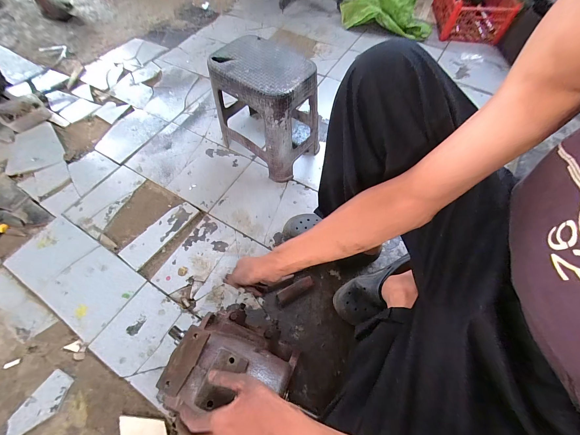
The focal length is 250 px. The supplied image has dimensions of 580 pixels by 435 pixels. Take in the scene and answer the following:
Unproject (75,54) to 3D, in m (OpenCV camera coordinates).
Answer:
(-1.067, -0.808, 1.233)

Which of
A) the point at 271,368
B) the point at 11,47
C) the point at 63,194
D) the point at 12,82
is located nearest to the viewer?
the point at 271,368

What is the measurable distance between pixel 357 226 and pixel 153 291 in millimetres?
591

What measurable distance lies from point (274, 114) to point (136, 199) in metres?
0.543

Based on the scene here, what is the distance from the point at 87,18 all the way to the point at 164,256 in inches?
64.41

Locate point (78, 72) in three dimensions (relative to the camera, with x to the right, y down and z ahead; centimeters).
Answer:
(-100.7, -69.3, 118.2)

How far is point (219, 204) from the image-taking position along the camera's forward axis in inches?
31.50

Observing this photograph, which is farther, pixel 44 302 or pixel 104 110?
pixel 104 110

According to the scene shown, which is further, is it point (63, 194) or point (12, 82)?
point (12, 82)

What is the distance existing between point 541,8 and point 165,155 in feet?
5.556

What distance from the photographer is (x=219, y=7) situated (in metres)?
1.388

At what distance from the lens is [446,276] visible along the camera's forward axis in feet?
1.223

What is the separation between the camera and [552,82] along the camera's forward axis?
0.194 metres

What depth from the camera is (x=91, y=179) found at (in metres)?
0.858

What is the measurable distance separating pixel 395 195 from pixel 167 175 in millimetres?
784

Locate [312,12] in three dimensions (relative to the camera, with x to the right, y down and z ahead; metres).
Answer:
(0.124, -1.111, 1.346)

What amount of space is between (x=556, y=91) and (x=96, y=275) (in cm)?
94.0

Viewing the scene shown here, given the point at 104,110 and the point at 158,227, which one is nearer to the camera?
the point at 158,227

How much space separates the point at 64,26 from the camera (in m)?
1.352

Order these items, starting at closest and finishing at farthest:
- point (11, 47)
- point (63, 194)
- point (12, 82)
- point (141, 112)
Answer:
point (63, 194)
point (141, 112)
point (12, 82)
point (11, 47)

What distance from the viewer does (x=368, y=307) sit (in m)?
0.588

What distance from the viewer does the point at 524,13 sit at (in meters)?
1.063

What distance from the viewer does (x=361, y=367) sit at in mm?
425
